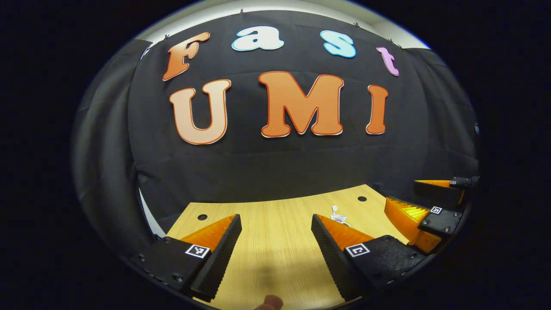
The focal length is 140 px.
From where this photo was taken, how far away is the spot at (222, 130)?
Estimated at 382 mm.
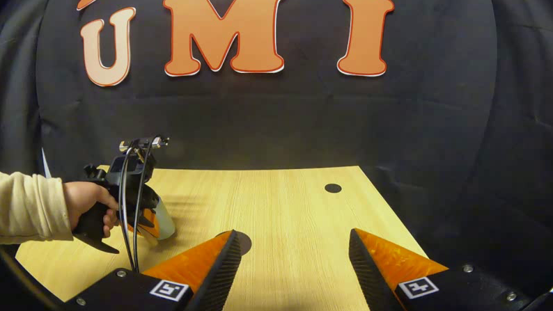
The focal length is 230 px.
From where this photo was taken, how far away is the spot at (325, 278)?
Estimated at 367 mm.
